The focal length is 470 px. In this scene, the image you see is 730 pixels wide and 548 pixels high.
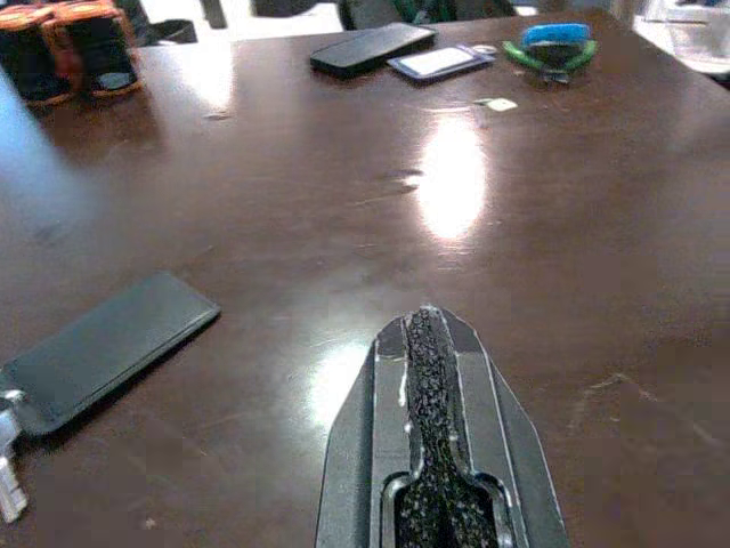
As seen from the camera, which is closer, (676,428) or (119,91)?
(676,428)

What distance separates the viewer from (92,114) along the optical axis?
0.448 meters

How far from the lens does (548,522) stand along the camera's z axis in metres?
0.060

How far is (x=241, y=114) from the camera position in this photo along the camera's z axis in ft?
1.363

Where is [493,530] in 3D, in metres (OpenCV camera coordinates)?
(0.016, 0.033, 0.061)

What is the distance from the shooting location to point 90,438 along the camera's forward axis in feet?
0.592

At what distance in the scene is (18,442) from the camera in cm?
18.5

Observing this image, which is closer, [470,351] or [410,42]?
[470,351]

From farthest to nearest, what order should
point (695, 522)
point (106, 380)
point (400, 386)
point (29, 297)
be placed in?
point (29, 297) → point (106, 380) → point (695, 522) → point (400, 386)

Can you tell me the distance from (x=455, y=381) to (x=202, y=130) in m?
0.381

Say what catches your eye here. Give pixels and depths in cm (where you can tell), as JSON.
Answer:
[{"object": "silver key", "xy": [7, 485]}, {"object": "flat black key pouch", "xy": [108, 348], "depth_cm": 21.4}]

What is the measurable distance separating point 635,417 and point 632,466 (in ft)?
0.062

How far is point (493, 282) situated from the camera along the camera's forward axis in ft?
0.727

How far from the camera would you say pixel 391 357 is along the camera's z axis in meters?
0.087

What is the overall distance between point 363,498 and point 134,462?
142mm

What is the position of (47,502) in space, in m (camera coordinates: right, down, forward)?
(-0.113, 0.080, 0.164)

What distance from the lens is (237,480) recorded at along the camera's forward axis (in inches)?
6.39

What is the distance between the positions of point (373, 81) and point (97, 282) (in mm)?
328
